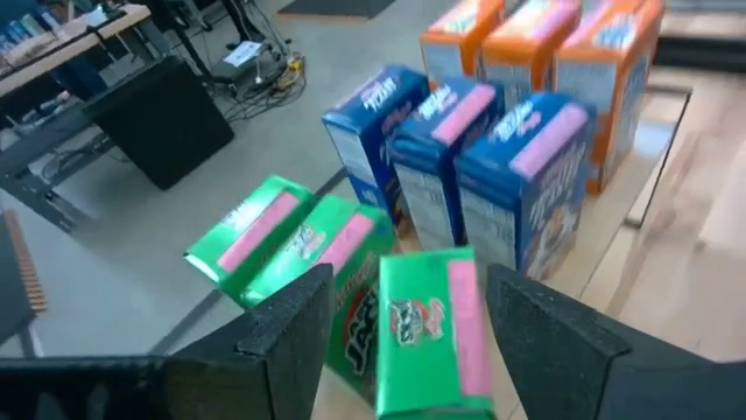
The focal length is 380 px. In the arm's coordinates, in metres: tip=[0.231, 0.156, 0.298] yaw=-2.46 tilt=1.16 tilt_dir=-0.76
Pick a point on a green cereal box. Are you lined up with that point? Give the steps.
Green cereal box: at (434, 356)
Where the gripper would land if lowered vertically: (434, 341)
Error right in the image: about 0.000 m
Error up in the image: about -0.005 m
Image right, in the arm's axes = (cos(yaw), sin(yaw)) = (cos(-2.46), sin(-2.46)) = (-0.777, -0.630)
Image up, in the arm's axes = (-sin(yaw), cos(yaw)) = (0.630, -0.777)
Move = error right * image right + error up * image up = 0.000 * (-0.777, -0.630) + (-0.005) * (0.630, -0.777) = (-0.003, 0.004) m
Goal = tip + move = (0.231, 0.156) + (-0.003, 0.004) = (0.228, 0.160) m
Length of the move = sqrt((-0.003)^2 + 0.004^2) = 0.005 m
Lined up (within 0.02 m)? 0.005 < 0.02, so yes
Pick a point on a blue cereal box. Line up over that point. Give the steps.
Blue cereal box: at (525, 167)
Where the gripper would land if lowered vertically: (434, 341)
Error right in the image: about 0.053 m
Error up in the image: about 0.080 m
Image right, in the arm's axes = (cos(yaw), sin(yaw)) = (cos(-2.46), sin(-2.46)) = (-0.777, -0.630)
Image up, in the arm's axes = (-sin(yaw), cos(yaw)) = (0.630, -0.777)
Move = error right * image right + error up * image up = 0.053 * (-0.777, -0.630) + 0.080 * (0.630, -0.777) = (0.009, -0.096) m
Goal = tip + move = (0.231, 0.156) + (0.009, -0.096) = (0.240, 0.060) m
Length of the move = sqrt(0.009^2 + (-0.096)^2) = 0.096 m
Already lined up (within 0.02 m)? 0.096 >= 0.02, so no
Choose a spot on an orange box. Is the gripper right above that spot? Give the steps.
Orange box: at (604, 56)
Where the gripper would land if lowered vertically: (434, 341)
Error right in the image: about 0.123 m
Error up in the image: about 0.166 m
Image right, in the arm's axes = (cos(yaw), sin(yaw)) = (cos(-2.46), sin(-2.46)) = (-0.777, -0.630)
Image up, in the arm's axes = (-sin(yaw), cos(yaw)) = (0.630, -0.777)
Move = error right * image right + error up * image up = 0.123 * (-0.777, -0.630) + 0.166 * (0.630, -0.777) = (0.009, -0.206) m
Goal = tip + move = (0.231, 0.156) + (0.009, -0.206) = (0.240, -0.050) m
Length of the move = sqrt(0.009^2 + (-0.206)^2) = 0.206 m
Lined up (within 0.02 m)? 0.206 >= 0.02, so no
